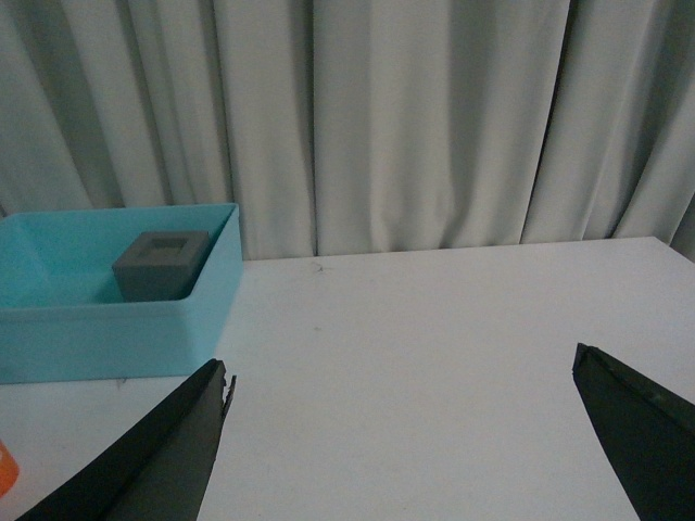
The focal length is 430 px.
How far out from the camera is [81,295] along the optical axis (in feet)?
1.911

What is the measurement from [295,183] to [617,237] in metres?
0.518

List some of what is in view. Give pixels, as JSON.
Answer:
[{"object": "orange cylinder", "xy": [5, 468]}, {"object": "box", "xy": [110, 327]}]

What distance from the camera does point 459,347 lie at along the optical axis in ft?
1.594

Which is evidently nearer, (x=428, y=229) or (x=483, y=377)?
(x=483, y=377)

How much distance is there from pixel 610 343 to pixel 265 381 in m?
0.386

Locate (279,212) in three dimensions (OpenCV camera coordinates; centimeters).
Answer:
(-9.8, -7.7, 62.0)

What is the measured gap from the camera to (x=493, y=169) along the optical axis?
60.4 centimetres

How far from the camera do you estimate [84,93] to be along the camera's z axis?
1.713 feet

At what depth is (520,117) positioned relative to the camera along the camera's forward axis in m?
0.561

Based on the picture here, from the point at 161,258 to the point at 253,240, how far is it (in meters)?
0.157

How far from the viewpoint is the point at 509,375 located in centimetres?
44.8

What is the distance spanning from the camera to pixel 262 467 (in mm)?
366

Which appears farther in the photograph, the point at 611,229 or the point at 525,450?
the point at 611,229

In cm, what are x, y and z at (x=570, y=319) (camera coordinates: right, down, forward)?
(27.0, 6.5, 52.2)

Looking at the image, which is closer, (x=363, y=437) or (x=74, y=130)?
(x=363, y=437)

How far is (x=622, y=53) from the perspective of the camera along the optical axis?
20.62 inches

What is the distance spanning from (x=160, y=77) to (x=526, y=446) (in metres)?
0.548
